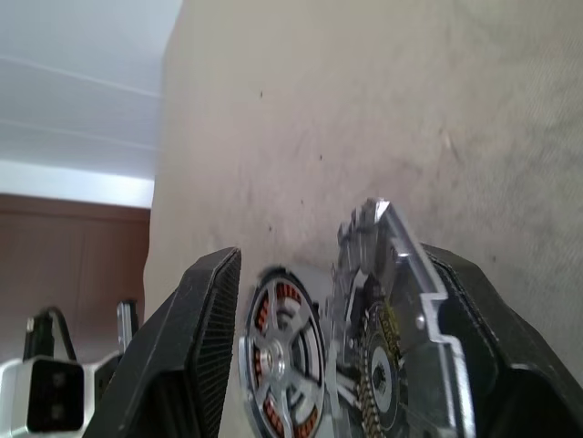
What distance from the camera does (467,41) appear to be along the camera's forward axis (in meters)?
0.134

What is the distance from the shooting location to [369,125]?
179mm

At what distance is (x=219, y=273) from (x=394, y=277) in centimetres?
3.9

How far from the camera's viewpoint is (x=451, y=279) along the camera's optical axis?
0.074 m

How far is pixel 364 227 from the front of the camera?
10.0 centimetres

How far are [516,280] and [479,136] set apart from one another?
5.1 cm

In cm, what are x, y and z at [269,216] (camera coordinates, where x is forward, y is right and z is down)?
(27.2, -1.3, -0.2)

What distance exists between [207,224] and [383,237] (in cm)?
36.2

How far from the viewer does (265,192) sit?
281 mm

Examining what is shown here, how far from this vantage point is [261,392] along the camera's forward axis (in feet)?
0.668

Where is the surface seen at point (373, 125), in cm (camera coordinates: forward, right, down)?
(17.6, 4.2, -4.6)

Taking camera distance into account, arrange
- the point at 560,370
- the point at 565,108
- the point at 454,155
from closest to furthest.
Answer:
1. the point at 560,370
2. the point at 565,108
3. the point at 454,155

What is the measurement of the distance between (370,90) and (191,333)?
156 mm

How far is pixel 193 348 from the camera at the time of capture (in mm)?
63

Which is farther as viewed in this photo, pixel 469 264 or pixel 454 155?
pixel 454 155

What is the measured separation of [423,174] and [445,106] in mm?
28

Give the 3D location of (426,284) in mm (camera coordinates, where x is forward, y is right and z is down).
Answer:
(69, 27, 12)

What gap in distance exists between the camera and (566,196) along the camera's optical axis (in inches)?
3.98

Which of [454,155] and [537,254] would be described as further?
[454,155]

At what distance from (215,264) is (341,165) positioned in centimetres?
12.8

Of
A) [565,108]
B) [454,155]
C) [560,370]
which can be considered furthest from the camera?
[454,155]

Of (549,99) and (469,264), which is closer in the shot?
(469,264)

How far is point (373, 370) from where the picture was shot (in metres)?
0.103
